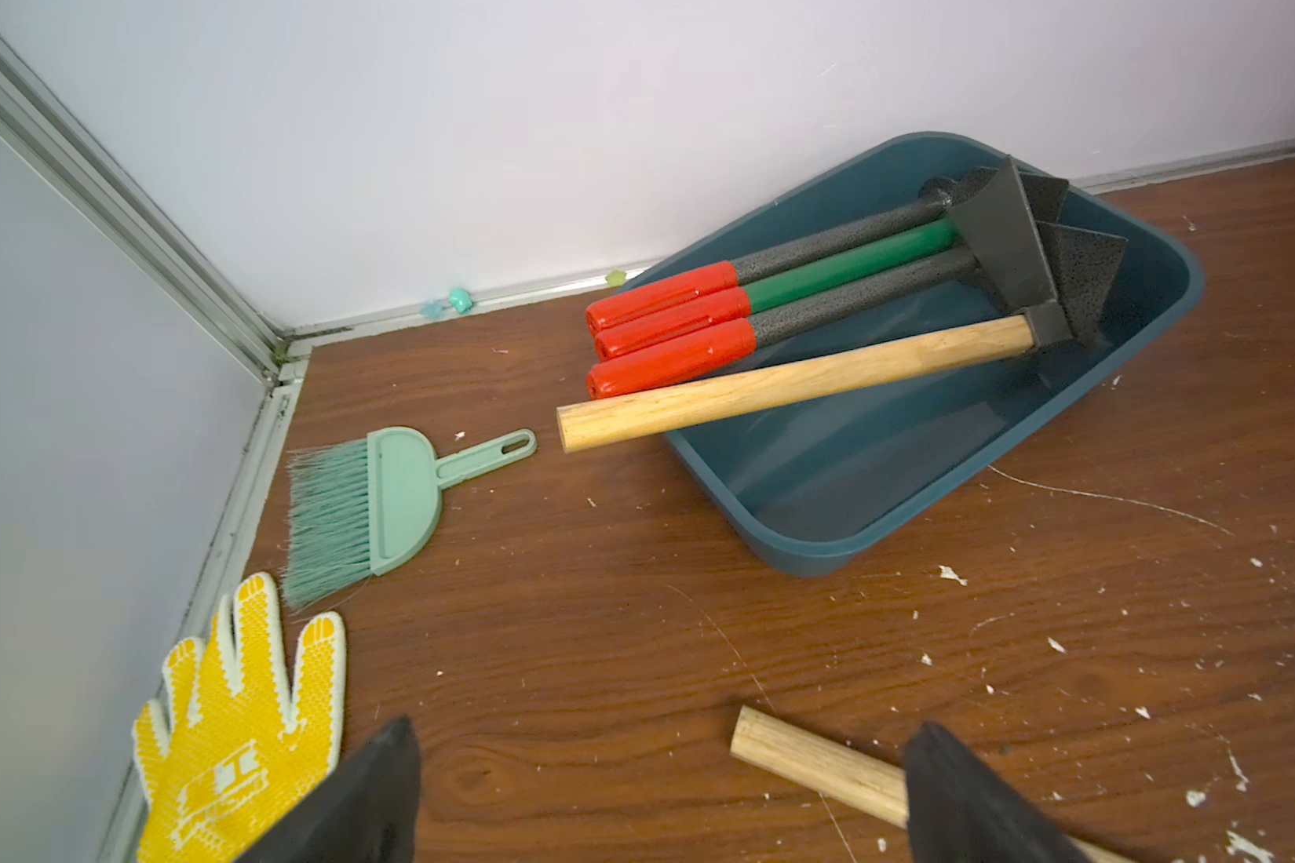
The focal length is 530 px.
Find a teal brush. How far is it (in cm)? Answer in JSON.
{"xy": [363, 518], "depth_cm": 39.3}
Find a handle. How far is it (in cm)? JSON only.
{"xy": [646, 413], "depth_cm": 30.1}
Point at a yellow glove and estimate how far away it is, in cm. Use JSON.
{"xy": [242, 753], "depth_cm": 31.3}
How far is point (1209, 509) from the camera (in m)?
0.326
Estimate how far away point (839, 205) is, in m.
0.448
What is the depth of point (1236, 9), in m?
0.409
